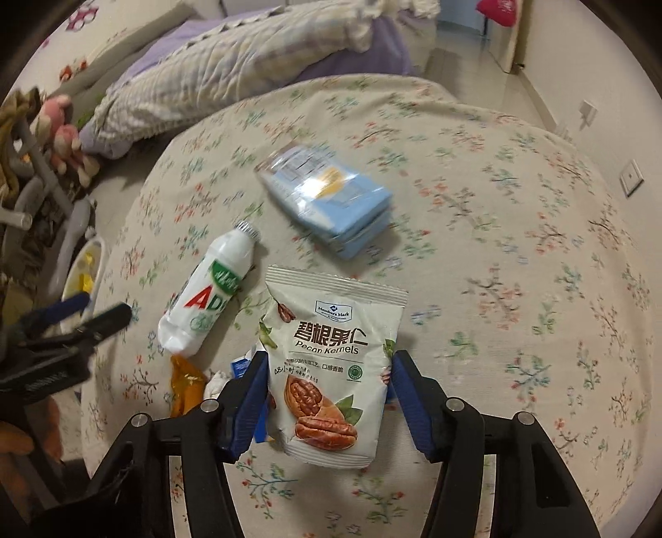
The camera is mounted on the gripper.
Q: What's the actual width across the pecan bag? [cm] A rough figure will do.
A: Around 5 centimetres
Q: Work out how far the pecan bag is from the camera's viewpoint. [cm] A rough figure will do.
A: Around 12 centimetres
